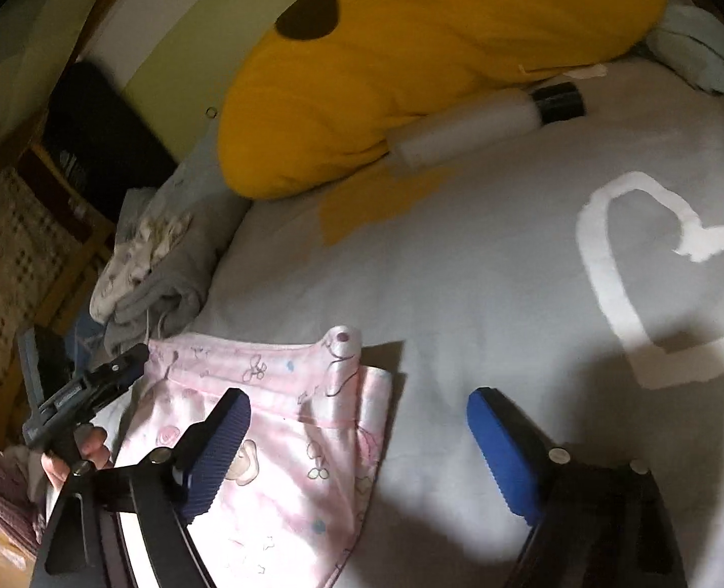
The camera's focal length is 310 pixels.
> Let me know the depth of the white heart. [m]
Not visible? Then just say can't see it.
Around 0.095 m.
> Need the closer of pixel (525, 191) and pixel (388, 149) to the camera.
Pixel (525, 191).
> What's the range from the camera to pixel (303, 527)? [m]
Its depth is about 0.100 m.
